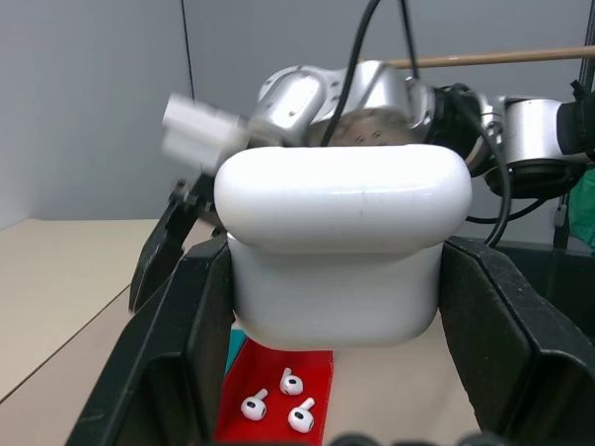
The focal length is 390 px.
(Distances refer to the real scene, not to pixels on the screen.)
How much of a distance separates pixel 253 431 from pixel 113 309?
0.268m

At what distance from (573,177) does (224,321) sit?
325 millimetres

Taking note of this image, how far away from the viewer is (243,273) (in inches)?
3.54

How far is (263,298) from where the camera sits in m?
0.089

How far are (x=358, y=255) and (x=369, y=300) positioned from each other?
11 millimetres

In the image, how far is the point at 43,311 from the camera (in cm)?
46.0

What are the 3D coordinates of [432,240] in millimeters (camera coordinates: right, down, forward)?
(27, 3, 77)

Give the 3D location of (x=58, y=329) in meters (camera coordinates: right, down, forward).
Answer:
(-0.263, 0.117, 0.421)

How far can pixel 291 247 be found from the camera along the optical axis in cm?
7.8

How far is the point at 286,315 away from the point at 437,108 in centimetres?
24.2

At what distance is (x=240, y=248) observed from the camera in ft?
0.290

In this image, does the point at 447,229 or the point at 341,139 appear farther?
the point at 341,139

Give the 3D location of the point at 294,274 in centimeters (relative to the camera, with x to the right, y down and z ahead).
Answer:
(-0.1, 1.2, 8.7)

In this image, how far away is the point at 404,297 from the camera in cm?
8.9

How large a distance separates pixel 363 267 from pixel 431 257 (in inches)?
0.62

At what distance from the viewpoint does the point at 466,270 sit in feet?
0.270

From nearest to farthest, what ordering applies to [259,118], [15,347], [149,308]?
[149,308] < [259,118] < [15,347]

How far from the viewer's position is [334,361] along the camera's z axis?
0.335m

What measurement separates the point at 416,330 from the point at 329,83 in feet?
0.683

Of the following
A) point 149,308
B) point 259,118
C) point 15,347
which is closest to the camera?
point 149,308

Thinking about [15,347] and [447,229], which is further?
[15,347]

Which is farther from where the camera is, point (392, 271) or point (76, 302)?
point (76, 302)

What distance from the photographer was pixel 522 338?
0.061 metres
